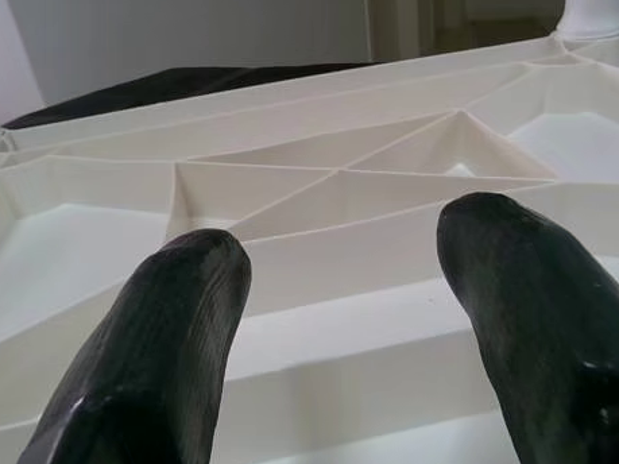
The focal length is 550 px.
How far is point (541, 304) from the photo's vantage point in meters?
0.07

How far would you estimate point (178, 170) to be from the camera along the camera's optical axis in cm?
24.7

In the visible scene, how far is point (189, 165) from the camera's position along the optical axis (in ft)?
0.81

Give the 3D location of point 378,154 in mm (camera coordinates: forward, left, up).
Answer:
(247, -31, 35)

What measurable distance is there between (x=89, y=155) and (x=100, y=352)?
267mm

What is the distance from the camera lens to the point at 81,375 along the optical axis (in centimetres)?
6.3

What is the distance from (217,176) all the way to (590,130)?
0.19m

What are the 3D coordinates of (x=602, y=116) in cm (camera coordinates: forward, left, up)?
(29.0, -15.6, 6.2)

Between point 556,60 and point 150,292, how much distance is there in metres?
0.32

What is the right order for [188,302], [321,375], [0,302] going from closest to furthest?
[188,302]
[321,375]
[0,302]

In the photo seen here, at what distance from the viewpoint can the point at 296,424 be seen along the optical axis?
151 mm

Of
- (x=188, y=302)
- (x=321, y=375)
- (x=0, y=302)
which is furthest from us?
(x=0, y=302)

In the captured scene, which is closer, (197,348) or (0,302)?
(197,348)

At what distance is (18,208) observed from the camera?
11.18 inches

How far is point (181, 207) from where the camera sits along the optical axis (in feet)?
0.80

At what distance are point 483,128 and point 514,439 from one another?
0.648 feet

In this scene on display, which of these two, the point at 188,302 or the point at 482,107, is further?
the point at 482,107

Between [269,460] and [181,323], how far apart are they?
0.320ft

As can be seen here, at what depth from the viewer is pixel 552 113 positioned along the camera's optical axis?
0.30m

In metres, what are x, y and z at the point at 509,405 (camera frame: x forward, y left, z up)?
(0.079, -0.028, -0.024)

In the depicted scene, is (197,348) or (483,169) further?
(483,169)

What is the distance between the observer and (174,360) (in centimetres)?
6.4
